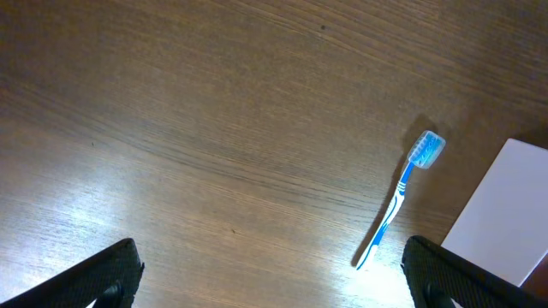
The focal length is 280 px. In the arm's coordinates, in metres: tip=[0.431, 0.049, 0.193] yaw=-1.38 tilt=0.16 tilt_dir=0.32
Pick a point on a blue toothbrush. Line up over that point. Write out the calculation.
Blue toothbrush: pixel (429, 145)
Spot straight below the gripper: (278, 129)
Gap right in the image ≈ 0.151 m
Gap up in the image ≈ -0.012 m
Image right, in the arm's axes = (cos(yaw), sin(yaw)) = (cos(-1.38), sin(-1.38)) = (0.190, -0.982)
Image up, in the arm's axes = (-sin(yaw), cos(yaw)) = (0.982, 0.190)
Move = gap right · image right + gap up · image up = 0.151 · (0.190, -0.982) + (-0.012) · (0.982, 0.190) = (0.017, -0.151) m
Goal = tip + move = (0.431, 0.049) + (0.017, -0.151) = (0.448, -0.102) m
Length of the move = √(0.017² + (-0.151)²) = 0.152 m
Already lined up (within 0.02 m)? 0.152 ≥ 0.02, so no
